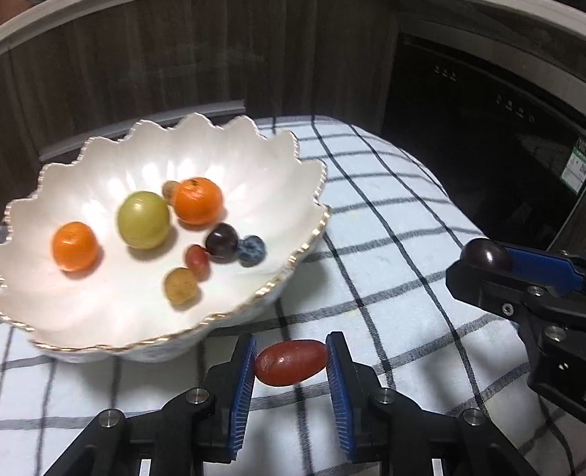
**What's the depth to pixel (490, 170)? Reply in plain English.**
The depth of pixel (490, 170) is 0.496 metres.

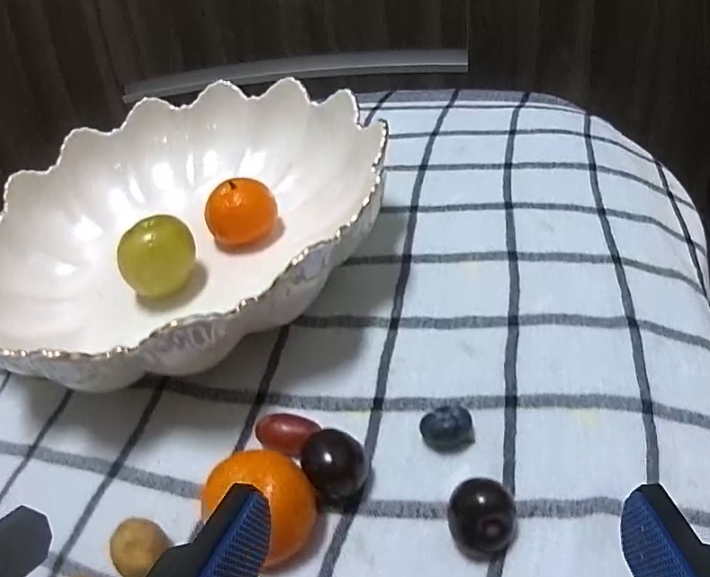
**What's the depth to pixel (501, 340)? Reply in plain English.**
The depth of pixel (501, 340) is 0.262 metres.

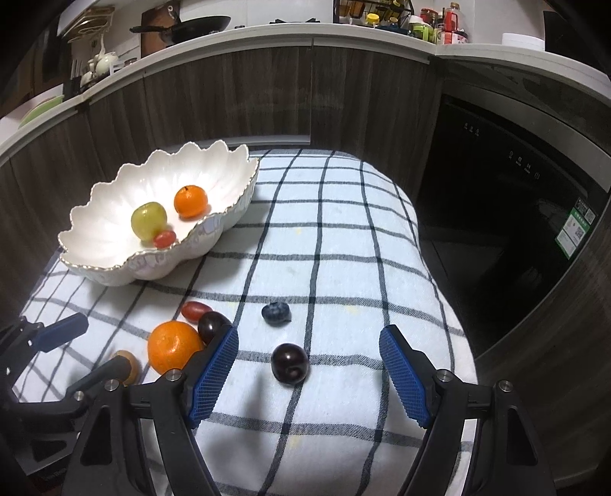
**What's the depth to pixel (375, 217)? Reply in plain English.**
The depth of pixel (375, 217) is 0.274 metres.

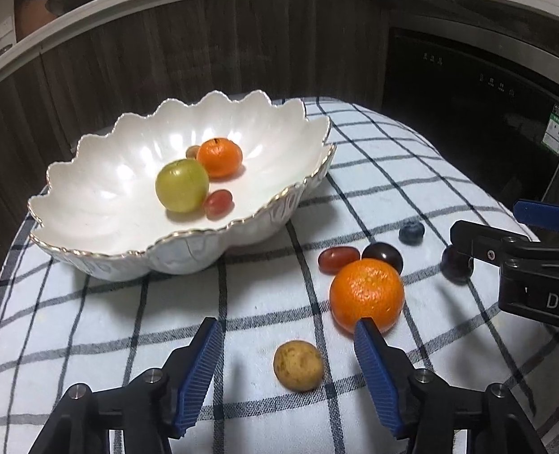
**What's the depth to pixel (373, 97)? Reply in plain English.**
The depth of pixel (373, 97) is 0.801 metres.

